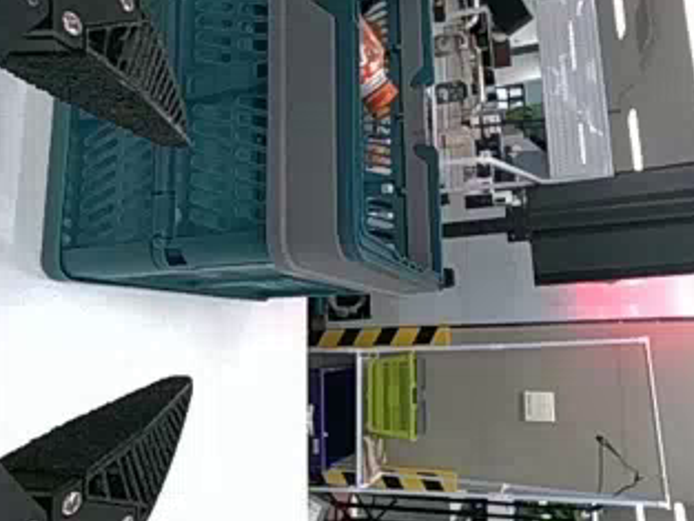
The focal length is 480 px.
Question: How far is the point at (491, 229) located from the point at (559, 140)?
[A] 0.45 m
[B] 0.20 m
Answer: A

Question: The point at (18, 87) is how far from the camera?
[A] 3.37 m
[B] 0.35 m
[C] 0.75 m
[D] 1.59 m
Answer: B

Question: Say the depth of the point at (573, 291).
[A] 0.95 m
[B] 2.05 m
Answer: B

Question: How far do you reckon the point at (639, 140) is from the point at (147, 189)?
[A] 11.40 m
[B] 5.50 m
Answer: B

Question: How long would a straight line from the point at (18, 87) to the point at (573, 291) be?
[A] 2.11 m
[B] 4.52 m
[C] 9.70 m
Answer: A

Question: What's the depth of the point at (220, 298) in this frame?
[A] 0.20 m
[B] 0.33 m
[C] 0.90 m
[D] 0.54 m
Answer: D

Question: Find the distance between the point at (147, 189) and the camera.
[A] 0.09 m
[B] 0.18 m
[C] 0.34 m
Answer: C

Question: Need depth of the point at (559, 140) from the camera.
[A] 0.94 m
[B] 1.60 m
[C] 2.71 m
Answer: B

